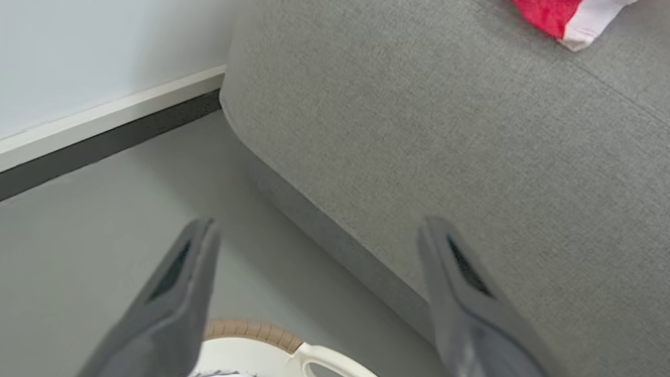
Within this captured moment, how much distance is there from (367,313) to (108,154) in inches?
13.70

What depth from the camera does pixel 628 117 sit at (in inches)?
12.68

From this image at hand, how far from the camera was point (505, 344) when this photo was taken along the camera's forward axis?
76 mm

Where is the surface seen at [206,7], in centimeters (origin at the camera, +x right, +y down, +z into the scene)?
(-14.5, -20.4, 54.6)

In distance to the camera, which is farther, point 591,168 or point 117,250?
point 117,250

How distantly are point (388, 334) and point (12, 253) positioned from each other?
38.0 centimetres

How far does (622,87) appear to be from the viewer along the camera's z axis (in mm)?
327

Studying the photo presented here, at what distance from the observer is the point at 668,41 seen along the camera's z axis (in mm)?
351

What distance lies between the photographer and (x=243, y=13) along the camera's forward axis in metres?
0.452

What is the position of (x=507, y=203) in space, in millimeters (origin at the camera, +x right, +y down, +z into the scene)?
(123, 11, 356)

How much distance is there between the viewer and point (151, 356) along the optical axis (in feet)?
0.241

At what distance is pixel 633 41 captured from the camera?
0.346 m

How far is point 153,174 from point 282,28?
25.9 centimetres

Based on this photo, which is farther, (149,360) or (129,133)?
(129,133)

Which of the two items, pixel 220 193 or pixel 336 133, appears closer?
pixel 336 133

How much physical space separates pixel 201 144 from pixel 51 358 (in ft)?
1.057

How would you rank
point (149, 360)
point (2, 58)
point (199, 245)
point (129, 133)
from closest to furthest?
1. point (149, 360)
2. point (199, 245)
3. point (2, 58)
4. point (129, 133)

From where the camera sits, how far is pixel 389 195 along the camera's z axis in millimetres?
410

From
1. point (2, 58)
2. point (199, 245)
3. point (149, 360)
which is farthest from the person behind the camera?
point (2, 58)

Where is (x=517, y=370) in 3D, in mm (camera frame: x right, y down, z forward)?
(26, 26, 71)

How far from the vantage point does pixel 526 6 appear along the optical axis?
0.335 m

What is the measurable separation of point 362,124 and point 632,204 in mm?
197

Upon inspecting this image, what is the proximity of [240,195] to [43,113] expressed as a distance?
9.06 inches
